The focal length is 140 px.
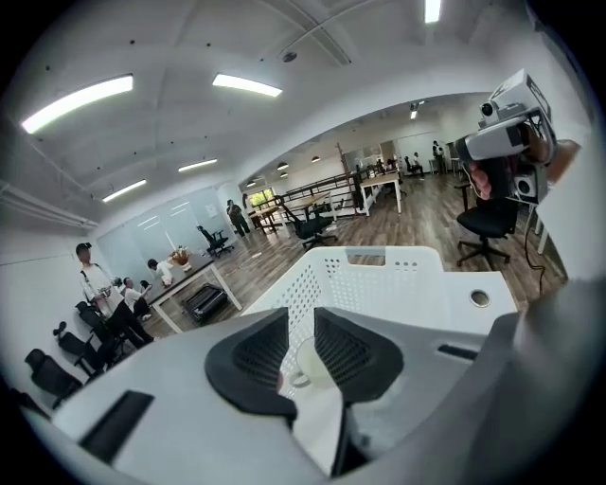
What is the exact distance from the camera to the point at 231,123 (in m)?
3.243

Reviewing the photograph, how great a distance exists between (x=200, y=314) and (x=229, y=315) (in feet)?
1.321

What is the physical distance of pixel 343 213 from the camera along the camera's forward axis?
361.1 cm

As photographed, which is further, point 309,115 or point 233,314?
point 309,115

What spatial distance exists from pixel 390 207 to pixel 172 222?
621.2cm

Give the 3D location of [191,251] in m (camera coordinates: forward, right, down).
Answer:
(4.020, -3.631, 0.391)

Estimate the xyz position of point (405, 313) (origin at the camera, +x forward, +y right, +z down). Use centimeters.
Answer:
(24.4, 21.9, 15.5)

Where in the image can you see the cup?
(310, 362)

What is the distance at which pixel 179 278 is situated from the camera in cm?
123.5

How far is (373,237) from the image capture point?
2216 millimetres

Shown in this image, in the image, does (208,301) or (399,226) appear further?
(399,226)

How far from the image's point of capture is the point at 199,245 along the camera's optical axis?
422.0 centimetres

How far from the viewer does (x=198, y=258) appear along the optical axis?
1.659m

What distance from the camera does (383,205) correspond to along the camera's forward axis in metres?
3.461

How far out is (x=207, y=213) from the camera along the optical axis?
175.42 inches

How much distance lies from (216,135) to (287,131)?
91.49 inches

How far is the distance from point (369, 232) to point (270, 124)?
12.988ft

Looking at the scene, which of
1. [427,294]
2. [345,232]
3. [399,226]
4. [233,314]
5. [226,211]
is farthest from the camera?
[226,211]
